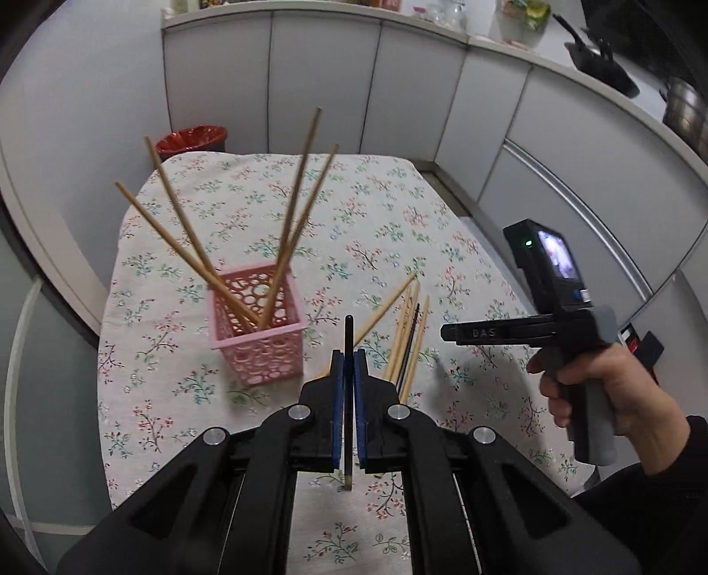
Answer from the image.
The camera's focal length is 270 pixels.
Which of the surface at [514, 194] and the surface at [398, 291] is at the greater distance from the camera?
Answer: the surface at [514, 194]
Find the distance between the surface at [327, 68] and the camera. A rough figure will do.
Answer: 76 cm
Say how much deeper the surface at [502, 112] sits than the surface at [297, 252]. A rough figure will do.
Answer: 34 cm
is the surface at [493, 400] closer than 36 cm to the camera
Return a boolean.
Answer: true
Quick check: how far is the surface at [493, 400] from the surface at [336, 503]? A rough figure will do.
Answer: 21 cm
